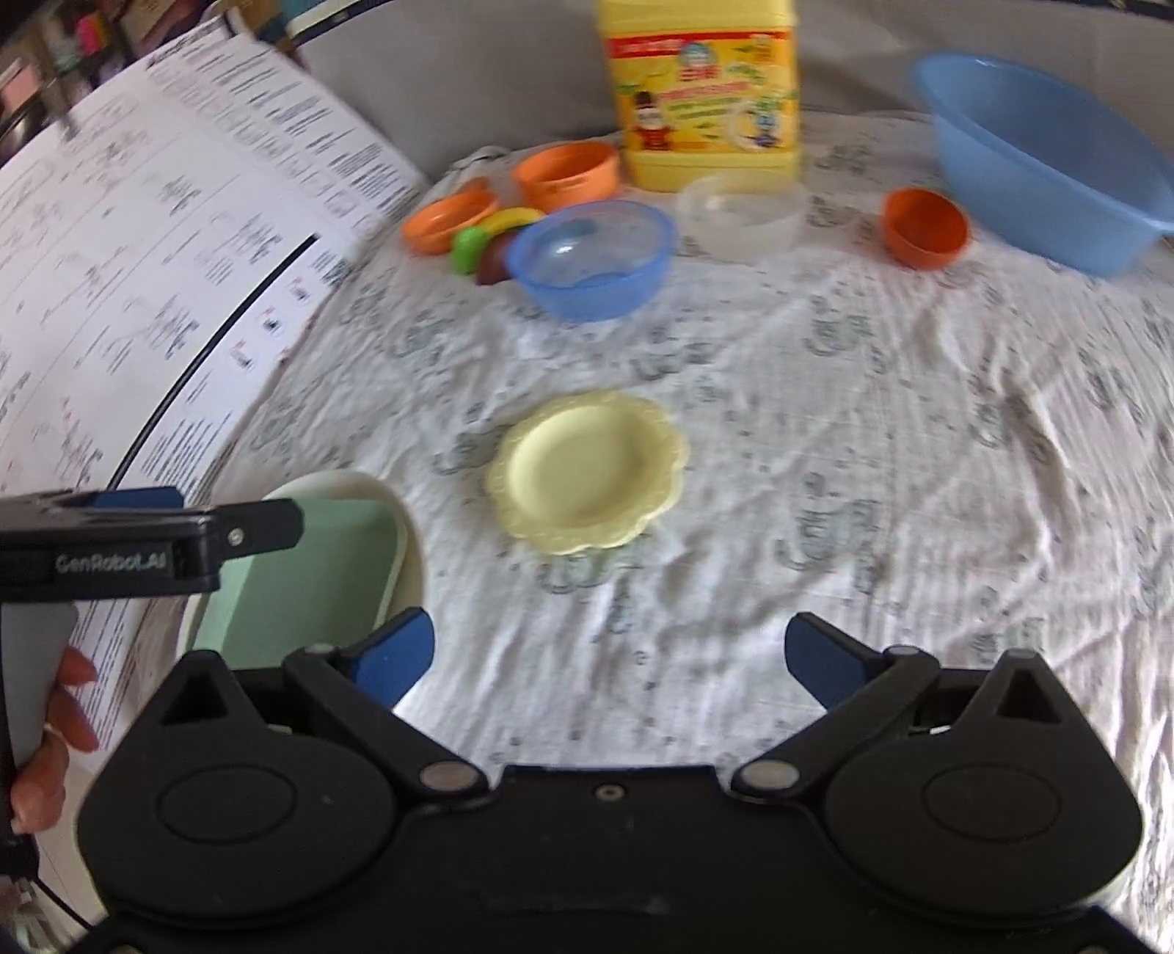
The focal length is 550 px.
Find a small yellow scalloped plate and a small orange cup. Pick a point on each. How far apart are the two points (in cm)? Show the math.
Small yellow scalloped plate: pixel (588, 470), depth: about 27.2 cm
Small orange cup: pixel (925, 228), depth: about 31.1 cm
Offset in the image plane: about 29.6 cm
Depth offset = 31.1 - 27.2 = 3.9 cm
Distance = sqrt(offset in the image plane^2 + depth offset^2) = sqrt(29.6^2 + 3.9^2) = 29.9 cm
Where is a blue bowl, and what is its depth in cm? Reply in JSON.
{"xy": [591, 257], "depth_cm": 36.9}
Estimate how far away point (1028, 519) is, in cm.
20.6
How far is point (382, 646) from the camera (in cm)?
9.9
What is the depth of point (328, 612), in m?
0.251
